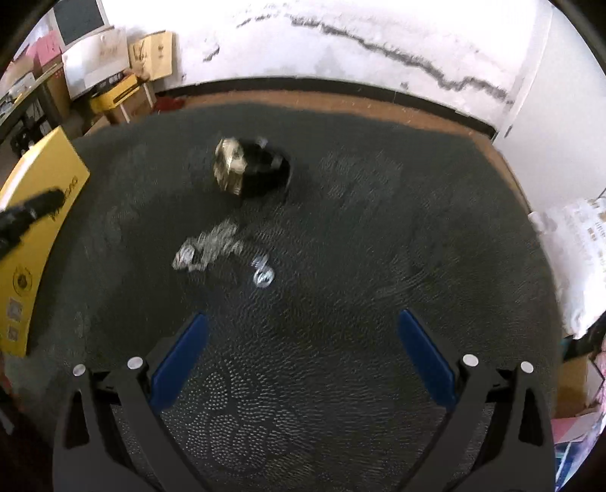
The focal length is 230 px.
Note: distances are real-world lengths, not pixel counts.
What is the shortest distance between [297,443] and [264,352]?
71 millimetres

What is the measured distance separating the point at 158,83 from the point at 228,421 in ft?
6.482

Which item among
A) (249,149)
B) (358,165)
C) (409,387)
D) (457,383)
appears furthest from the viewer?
(358,165)

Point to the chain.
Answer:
[206, 248]

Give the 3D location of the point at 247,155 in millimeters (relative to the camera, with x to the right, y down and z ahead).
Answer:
(-50, -82, 189)

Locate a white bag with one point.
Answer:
[575,257]

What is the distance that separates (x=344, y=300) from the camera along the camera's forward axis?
0.164 m

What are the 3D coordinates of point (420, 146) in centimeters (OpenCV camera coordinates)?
(15.8, -13.7, 26.3)

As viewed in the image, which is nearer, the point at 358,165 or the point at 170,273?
the point at 170,273

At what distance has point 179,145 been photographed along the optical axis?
0.257m

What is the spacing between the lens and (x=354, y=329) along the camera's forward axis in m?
0.154

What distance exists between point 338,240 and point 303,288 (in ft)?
0.164

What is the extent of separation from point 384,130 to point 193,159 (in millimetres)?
251

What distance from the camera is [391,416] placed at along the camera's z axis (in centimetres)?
12.1

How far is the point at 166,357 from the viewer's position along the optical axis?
6.9 cm

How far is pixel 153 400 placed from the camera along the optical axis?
5.1 cm

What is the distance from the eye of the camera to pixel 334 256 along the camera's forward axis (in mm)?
182

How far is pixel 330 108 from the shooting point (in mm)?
1120

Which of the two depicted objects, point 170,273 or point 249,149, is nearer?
point 170,273
